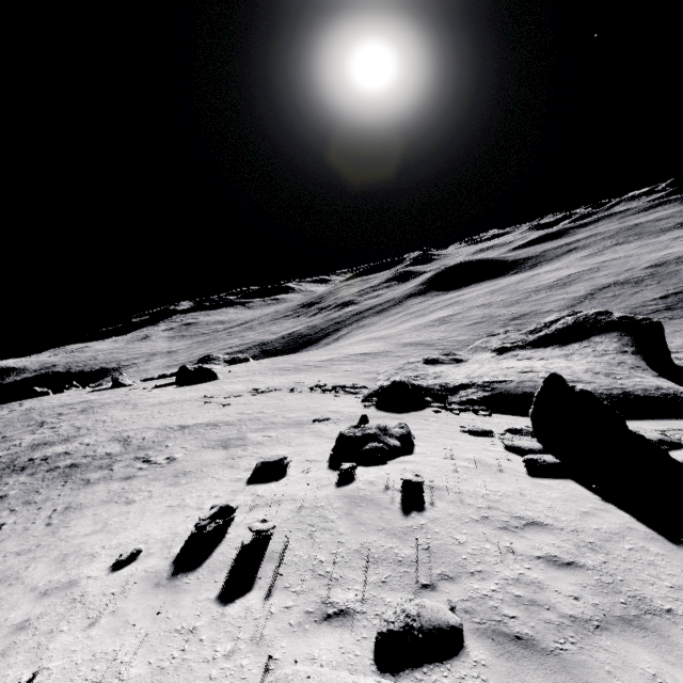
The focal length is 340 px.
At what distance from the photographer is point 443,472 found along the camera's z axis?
9.28 metres

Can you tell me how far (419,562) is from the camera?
5848 millimetres

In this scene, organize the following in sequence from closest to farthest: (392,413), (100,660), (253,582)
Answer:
1. (100,660)
2. (253,582)
3. (392,413)

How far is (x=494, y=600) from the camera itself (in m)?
4.93

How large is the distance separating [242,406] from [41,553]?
1764cm

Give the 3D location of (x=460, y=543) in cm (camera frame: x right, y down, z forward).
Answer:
(215, 366, 618)

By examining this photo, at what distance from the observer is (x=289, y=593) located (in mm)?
5559

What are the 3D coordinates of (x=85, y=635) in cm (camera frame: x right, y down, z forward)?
(-383, 440, 511)

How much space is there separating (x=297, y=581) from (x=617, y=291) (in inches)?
2778

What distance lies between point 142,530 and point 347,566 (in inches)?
237

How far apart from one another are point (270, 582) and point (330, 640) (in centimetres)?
182

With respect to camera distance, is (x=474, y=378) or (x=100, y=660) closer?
(x=100, y=660)

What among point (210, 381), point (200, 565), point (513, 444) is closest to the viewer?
point (200, 565)

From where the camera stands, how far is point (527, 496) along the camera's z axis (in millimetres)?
7871

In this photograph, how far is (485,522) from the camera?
684 centimetres

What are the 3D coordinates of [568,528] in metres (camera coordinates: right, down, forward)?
(4.39, 3.63, 6.62)

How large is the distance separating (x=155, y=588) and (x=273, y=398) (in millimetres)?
23889

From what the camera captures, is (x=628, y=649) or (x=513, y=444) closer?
(x=628, y=649)

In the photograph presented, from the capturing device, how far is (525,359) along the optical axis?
32.8 metres

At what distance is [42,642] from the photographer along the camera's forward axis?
5.15 meters

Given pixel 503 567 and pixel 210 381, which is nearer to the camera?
pixel 503 567

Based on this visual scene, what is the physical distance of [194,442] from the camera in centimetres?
1816

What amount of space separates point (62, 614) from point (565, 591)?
321 inches
